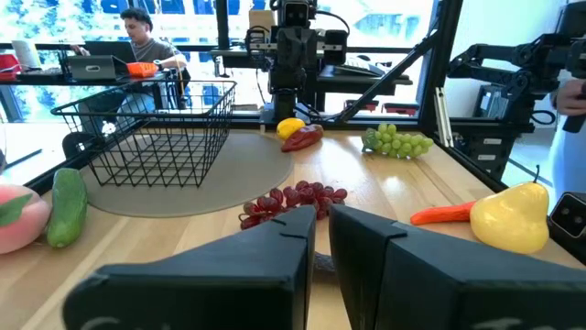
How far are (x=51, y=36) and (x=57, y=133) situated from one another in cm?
96.8

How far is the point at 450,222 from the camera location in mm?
407

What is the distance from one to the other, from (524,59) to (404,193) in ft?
1.72

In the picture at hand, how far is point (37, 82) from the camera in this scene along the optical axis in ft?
6.00

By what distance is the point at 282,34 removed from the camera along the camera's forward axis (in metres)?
0.54

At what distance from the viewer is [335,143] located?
677 millimetres

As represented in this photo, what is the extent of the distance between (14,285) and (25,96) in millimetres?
3789

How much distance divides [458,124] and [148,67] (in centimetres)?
213.5

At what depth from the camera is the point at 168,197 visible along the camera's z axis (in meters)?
0.45

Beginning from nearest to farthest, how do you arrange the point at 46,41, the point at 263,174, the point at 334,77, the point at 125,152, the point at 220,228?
the point at 220,228
the point at 263,174
the point at 125,152
the point at 334,77
the point at 46,41

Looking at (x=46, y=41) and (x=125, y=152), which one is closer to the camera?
(x=125, y=152)

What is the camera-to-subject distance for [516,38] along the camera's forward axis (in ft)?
7.87

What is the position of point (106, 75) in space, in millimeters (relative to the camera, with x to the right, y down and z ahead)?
(-1208, -595, 1882)

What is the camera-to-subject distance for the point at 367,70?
1.19 meters

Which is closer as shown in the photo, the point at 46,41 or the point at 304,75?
the point at 304,75

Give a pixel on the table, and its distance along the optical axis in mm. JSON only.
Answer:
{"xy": [385, 203], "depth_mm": 447}

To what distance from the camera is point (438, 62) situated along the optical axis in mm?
706

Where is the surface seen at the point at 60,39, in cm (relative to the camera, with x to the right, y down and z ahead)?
(-231.7, -127.1, 289.8)
